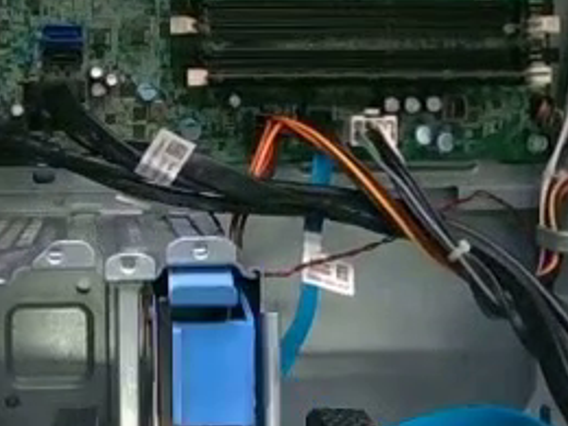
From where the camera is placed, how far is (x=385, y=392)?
407 millimetres

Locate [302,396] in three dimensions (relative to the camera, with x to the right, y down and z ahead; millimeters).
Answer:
(7, 80, 399)

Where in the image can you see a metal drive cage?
[36, 278]

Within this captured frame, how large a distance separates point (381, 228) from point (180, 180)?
79 millimetres

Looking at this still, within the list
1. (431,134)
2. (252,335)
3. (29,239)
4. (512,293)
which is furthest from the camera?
(431,134)

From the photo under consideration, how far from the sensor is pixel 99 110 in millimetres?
350

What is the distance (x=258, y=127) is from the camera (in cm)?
33.9

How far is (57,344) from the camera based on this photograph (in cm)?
37.2

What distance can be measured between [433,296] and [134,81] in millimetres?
165

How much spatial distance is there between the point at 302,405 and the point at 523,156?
0.474 ft

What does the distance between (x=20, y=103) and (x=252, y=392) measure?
170mm

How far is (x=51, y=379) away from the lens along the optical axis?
14.69 inches

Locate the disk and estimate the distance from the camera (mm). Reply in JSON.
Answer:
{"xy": [210, 350], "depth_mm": 224}

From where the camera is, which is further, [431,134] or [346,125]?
[431,134]

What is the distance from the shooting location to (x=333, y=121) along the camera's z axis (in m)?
0.358

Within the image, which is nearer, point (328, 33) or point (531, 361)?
point (328, 33)

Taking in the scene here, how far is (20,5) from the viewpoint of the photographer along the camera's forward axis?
0.340 m

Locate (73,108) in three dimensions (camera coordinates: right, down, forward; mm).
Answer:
(-74, -37, 298)

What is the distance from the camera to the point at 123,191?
301mm
